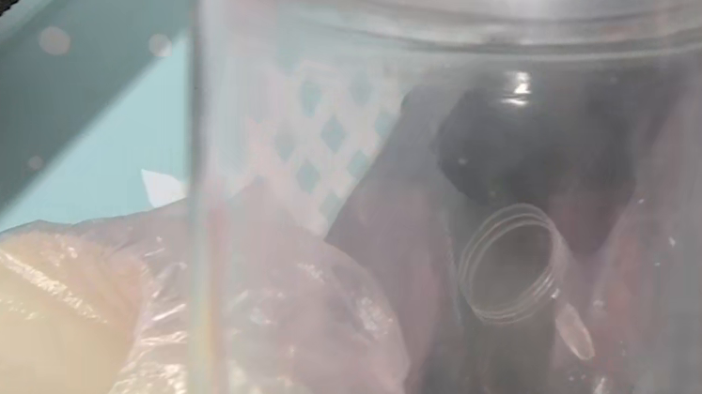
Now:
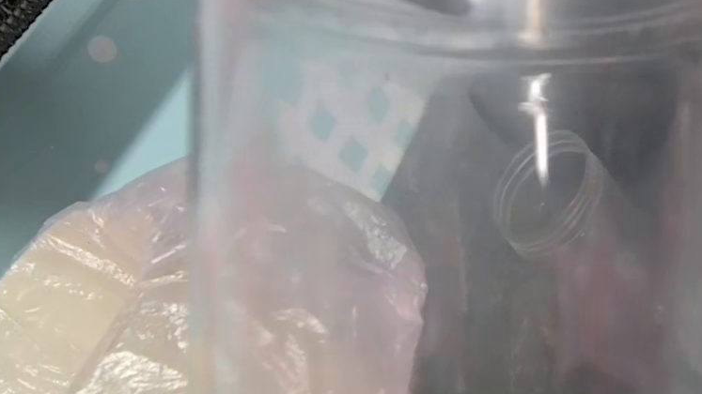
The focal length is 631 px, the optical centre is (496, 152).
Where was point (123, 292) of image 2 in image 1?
[76, 321]
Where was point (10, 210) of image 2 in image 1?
out of view
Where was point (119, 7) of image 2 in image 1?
out of view
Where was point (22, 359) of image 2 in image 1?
out of view
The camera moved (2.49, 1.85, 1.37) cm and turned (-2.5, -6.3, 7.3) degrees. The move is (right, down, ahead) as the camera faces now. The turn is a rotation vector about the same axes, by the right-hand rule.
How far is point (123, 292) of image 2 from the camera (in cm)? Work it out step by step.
In image 1: (76, 321)
Lens distortion: small, but non-square pixels can throw off triangulation
Depth ≈ 31.2 cm
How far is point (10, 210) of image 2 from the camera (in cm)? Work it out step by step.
In image 1: out of view, so can't triangulate
Depth ≈ 50.5 cm
